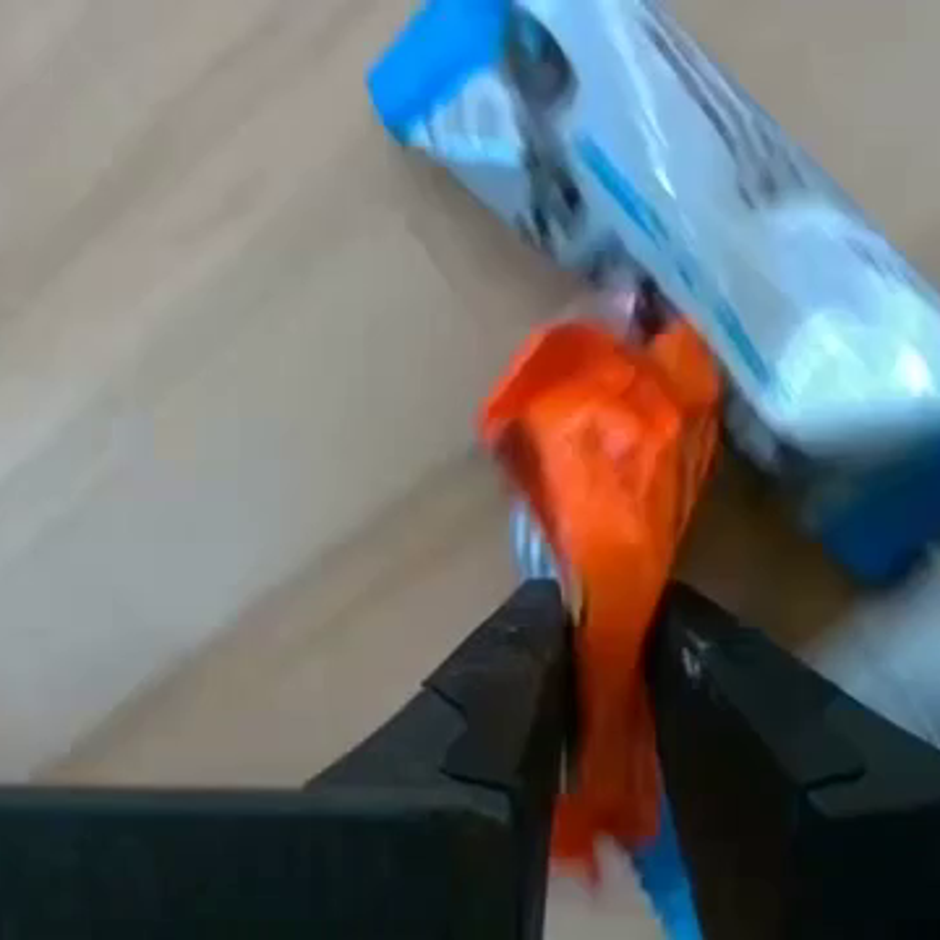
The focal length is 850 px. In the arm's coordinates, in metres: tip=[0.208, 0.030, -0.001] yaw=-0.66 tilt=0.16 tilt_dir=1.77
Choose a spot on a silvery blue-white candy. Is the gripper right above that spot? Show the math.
Silvery blue-white candy: pixel (740, 262)
Where the gripper would land: (613, 624)
Gap right in the image ≈ 0.013 m
Gap up in the image ≈ 0.045 m
Image right, in the arm's axes = (cos(yaw), sin(yaw)) = (cos(-0.66), sin(-0.66)) = (0.790, -0.613)
Image up, in the arm's axes = (-sin(yaw), cos(yaw)) = (0.613, 0.790)
Move = gap right × image right + gap up × image up = 0.013 × (0.790, -0.613) + 0.045 × (0.613, 0.790) = (0.038, 0.028) m
Goal = tip + move = (0.208, 0.030) + (0.038, 0.028) = (0.246, 0.058) m
Distance to move = √(0.038² + 0.028²) = 0.047 m
Lined up (within 0.02 m)? 0.047 ≥ 0.02, so no
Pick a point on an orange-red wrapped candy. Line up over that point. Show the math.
Orange-red wrapped candy: pixel (604, 484)
Where the gripper would land: (613, 624)
Gap right in the image ≈ -0.001 m
Gap up in the image ≈ 0.021 m
Image right, in the arm's axes = (cos(yaw), sin(yaw)) = (cos(-0.66), sin(-0.66)) = (0.790, -0.613)
Image up, in the arm's axes = (-sin(yaw), cos(yaw)) = (0.613, 0.790)
Move = gap right × image right + gap up × image up = -0.001 × (0.790, -0.613) + 0.021 × (0.613, 0.790) = (0.012, 0.017) m
Goal = tip + move = (0.208, 0.030) + (0.012, 0.017) = (0.220, 0.047) m
Distance to move = √(0.012² + 0.017²) = 0.021 m
Lined up before moving (within 0.02 m)? 0.021 ≥ 0.02, so no
